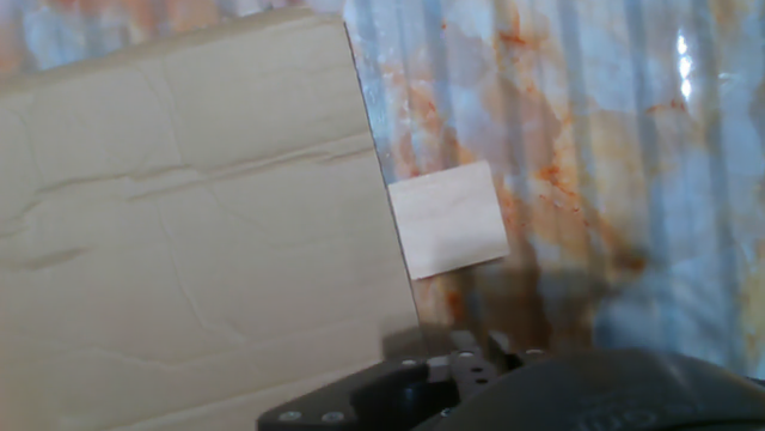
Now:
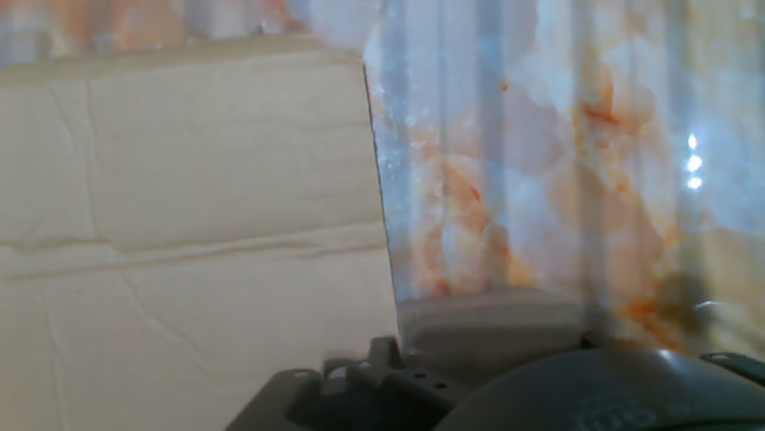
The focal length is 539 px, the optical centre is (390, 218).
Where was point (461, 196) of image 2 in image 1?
[422, 109]
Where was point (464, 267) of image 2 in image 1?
[428, 156]
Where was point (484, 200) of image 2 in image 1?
[438, 110]
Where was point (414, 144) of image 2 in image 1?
[385, 75]
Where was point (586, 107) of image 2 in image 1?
[501, 33]
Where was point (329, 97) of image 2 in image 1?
[323, 50]
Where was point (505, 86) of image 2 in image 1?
[443, 25]
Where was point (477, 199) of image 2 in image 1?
[433, 109]
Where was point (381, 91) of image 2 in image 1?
[359, 39]
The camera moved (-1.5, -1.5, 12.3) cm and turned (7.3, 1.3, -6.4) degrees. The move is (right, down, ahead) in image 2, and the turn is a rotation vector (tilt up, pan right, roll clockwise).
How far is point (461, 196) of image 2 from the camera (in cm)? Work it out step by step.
Same point in image 1: (422, 109)
Lens distortion: small
With the camera's turn undone = (422, 109) rotated by (-7.3, -1.3, 6.4) degrees = (417, 182)
Shift in x = 417 - 461 = -44 px
Pixels from centre = 417 - 390 = 27 px
Depth = (focal length · move right - pixels from centre · move ahead) / shift = (539 · (-1.5) - 27 · 12.3) / (-44) = (-808.5 - 332.1) / (-44) = -1140.6 / (-44) = 25.9 cm
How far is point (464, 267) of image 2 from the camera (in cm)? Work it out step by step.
Same point in image 1: (428, 156)
Lens distortion: small
With the camera's turn undone = (428, 156) rotated by (-7.3, -1.3, 6.4) degrees = (418, 229)
Shift in x = 418 - 464 = -46 px
Pixels from centre = 418 - 390 = 28 px
Depth = (focal length · move right - pixels from centre · move ahead) / shift = (539 · (-1.5) - 28 · 12.3) / (-46) = (-808.5 - 344.4) / (-46) = -1152.9 / (-46) = 25.1 cm
